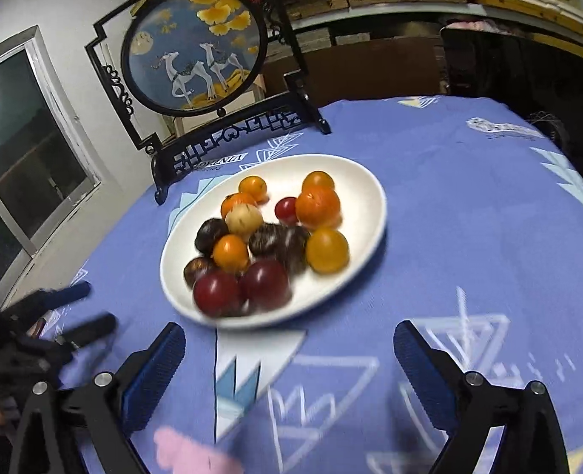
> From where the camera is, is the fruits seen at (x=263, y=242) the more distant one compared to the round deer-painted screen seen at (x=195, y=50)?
No
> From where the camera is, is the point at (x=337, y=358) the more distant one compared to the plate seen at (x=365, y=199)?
No
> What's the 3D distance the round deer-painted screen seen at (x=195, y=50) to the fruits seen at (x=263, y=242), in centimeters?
44.5 cm
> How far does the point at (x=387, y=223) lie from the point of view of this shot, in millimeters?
263 mm
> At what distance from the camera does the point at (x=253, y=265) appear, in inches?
8.2 in
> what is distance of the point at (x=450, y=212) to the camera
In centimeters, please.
24.1 cm
